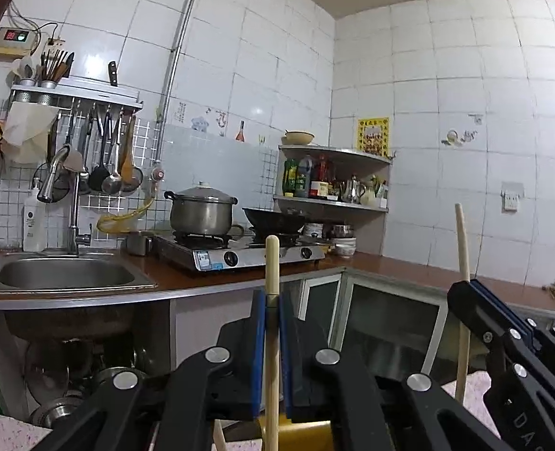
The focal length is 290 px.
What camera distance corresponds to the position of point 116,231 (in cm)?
112.2

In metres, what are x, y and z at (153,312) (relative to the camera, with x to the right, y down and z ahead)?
(-0.397, 0.280, 0.859)

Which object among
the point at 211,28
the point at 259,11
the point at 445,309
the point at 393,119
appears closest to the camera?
the point at 445,309

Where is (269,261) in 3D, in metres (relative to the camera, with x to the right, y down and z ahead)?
(-0.004, 0.016, 0.135)

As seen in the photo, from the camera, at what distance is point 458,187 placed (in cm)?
154.0

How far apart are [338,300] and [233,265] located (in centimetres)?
67.6

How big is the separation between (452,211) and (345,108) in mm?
1112

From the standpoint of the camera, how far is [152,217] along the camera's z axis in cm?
128.5

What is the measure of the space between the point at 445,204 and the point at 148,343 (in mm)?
1730

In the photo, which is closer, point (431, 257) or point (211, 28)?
point (211, 28)

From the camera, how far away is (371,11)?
6.180ft

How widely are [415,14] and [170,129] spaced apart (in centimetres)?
196.9

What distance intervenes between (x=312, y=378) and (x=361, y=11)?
273.0 centimetres

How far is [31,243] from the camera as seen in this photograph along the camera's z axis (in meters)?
0.840

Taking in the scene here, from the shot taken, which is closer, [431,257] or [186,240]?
[186,240]

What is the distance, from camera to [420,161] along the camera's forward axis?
171.5 cm

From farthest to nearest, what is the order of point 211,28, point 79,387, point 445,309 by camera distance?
point 211,28, point 445,309, point 79,387

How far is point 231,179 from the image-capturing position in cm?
161.4

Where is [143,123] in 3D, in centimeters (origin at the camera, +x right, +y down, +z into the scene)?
(-60.7, -46.6, 118.7)

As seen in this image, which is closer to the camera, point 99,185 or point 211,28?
point 99,185

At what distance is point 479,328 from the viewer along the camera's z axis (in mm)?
109

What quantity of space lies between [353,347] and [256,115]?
1.416 m

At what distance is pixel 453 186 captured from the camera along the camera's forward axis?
5.124 ft
